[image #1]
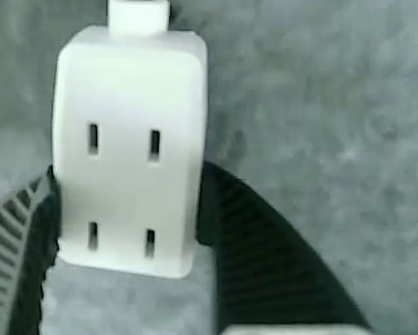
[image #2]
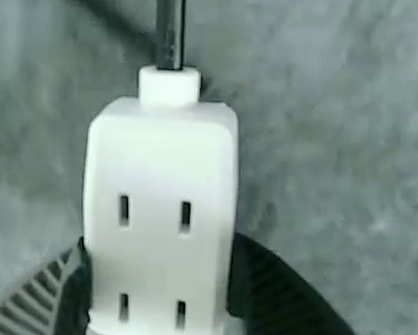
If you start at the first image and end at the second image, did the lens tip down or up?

up

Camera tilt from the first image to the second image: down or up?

up

